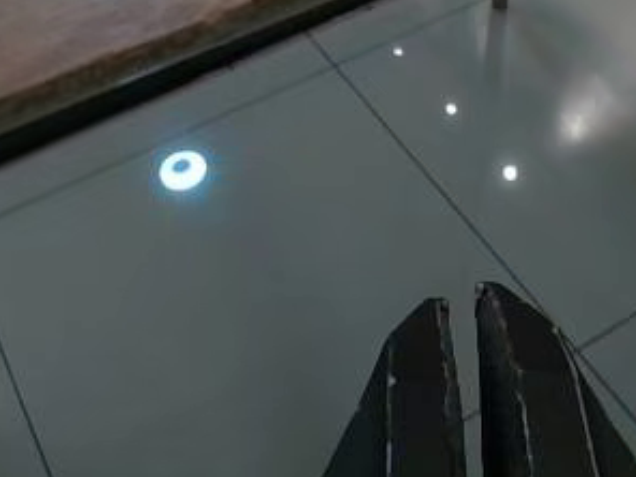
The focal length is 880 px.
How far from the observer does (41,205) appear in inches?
41.83

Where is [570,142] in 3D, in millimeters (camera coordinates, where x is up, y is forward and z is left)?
(119, 1049, -311)

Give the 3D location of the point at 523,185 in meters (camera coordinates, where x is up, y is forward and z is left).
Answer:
(0.064, 1.018, -0.243)

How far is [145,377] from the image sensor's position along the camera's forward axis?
0.927 m

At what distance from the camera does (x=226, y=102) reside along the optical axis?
44.23 inches

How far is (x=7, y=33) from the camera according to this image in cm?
25.6

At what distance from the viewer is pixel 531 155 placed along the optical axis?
1.042 metres

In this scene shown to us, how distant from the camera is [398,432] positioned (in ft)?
0.275

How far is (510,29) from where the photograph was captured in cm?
116.9

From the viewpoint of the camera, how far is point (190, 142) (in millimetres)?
1090

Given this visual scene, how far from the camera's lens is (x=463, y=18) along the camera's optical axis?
3.885 ft

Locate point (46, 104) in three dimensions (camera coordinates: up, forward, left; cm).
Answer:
(3.8, 25.0, 7.5)
